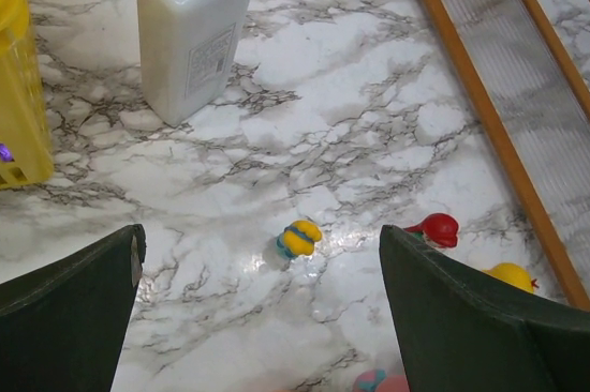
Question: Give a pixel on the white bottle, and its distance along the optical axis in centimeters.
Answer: <192, 23>, 27.9 centimeters

